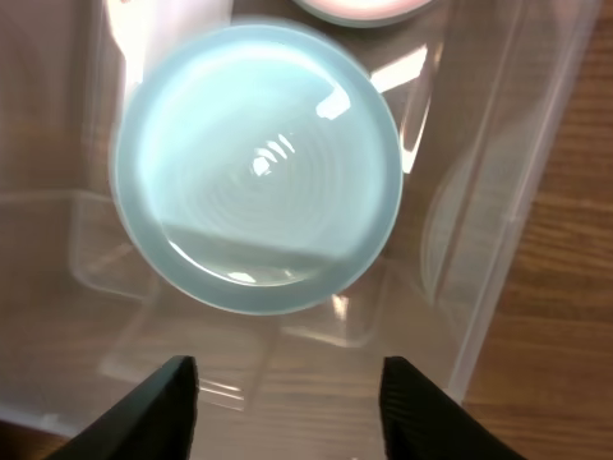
1. Which way is the light blue bowl at (257,157) from the fingertips, left or right, and how far? Tell me briefly.
I'd say 1.8 centimeters left.
2. Is the fingertip distance to the container at (36,320) shorter than 21 centimeters?
nope
3. How far ahead of your fingertips is the light blue bowl at (257,157), counting only the way the gripper faces? Tell me briefly.
21.3 centimeters along the approach axis.
